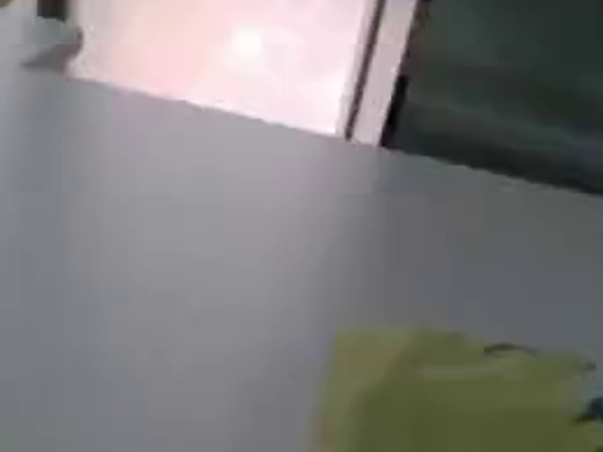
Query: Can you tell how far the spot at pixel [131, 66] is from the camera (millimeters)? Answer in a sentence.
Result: Its depth is about 1780 mm.
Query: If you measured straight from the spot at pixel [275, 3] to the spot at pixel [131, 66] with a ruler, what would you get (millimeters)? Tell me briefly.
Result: Roughly 360 mm.
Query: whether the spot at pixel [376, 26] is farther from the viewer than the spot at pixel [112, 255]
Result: Yep.
